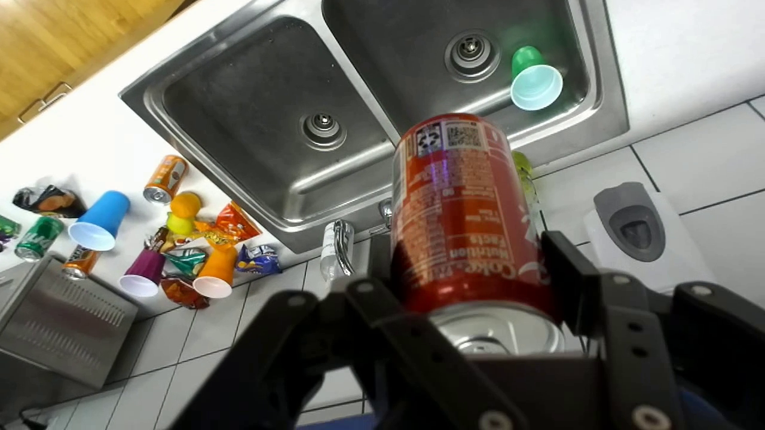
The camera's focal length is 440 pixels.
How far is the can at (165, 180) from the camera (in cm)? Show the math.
True size: about 11.3 cm
Endpoints: (153, 201), (180, 157)
Apparent size = sqrt((180 - 153)^2 + (201 - 157)^2) = 52 px
Depth = focal length * true size / apparent size = 440 * 11.3 / 52 = 95.6 cm
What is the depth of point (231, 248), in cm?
113.2
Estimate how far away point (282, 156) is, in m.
1.07
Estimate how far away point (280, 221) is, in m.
1.08
